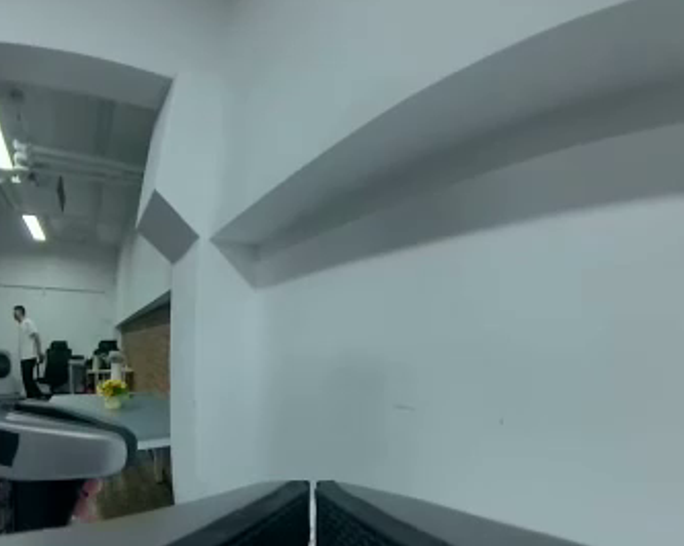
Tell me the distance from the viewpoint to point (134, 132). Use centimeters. 258.7 cm.
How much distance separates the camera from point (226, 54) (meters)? 1.130 m.
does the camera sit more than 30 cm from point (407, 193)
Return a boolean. True
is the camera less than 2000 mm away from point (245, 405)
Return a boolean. True
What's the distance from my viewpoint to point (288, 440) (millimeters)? 752 mm.
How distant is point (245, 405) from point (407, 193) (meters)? 0.779 m.
